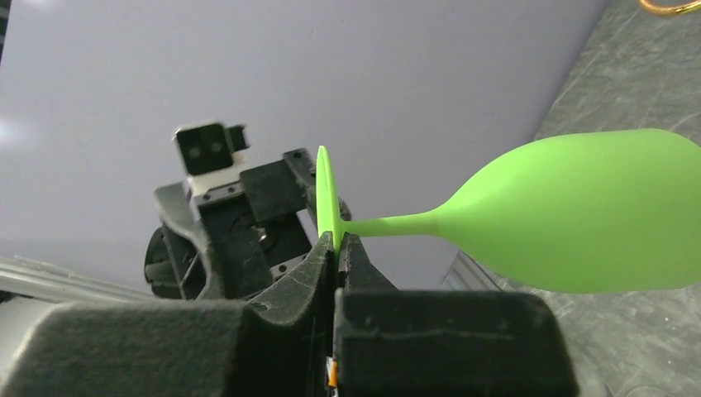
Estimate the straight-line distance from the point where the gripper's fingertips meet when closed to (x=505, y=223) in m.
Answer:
0.070

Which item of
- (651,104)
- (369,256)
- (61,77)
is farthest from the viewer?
(369,256)

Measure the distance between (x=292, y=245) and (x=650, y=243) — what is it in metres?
0.220

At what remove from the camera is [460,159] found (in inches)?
27.55

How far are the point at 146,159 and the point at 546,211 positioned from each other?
2.095 feet

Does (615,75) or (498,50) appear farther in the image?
(498,50)

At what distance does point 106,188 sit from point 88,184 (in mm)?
27

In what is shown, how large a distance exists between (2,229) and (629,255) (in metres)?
0.861

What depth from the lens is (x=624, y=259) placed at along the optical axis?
14.8 cm

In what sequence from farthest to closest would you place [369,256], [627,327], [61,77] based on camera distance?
[369,256], [61,77], [627,327]

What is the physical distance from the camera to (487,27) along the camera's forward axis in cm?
62.6

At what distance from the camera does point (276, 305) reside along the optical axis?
0.075 metres

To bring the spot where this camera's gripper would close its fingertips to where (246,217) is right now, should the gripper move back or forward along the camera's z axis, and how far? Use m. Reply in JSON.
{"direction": "forward", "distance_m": 0.129}

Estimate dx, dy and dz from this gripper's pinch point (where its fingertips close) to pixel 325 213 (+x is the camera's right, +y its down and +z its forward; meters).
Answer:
(-0.008, -0.011, 0.011)

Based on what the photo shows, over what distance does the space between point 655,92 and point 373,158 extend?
1.411ft

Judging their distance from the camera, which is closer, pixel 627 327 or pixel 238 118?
pixel 627 327

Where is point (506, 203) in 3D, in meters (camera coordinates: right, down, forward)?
(0.064, 0.003, 0.154)

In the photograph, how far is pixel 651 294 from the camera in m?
0.414

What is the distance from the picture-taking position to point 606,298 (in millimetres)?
460

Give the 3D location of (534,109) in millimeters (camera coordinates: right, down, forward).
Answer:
(343, -168, 689)

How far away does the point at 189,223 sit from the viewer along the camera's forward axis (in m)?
0.234

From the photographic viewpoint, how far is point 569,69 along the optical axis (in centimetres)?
67.6

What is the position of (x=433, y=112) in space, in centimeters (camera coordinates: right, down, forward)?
(14.1, -15.5, 66.1)

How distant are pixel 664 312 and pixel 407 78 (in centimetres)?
48.5

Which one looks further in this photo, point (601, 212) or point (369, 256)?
point (369, 256)

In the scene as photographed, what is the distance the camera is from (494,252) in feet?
0.522

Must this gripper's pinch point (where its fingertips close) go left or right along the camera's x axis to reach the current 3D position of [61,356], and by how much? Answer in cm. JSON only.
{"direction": "left", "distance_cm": 2.0}
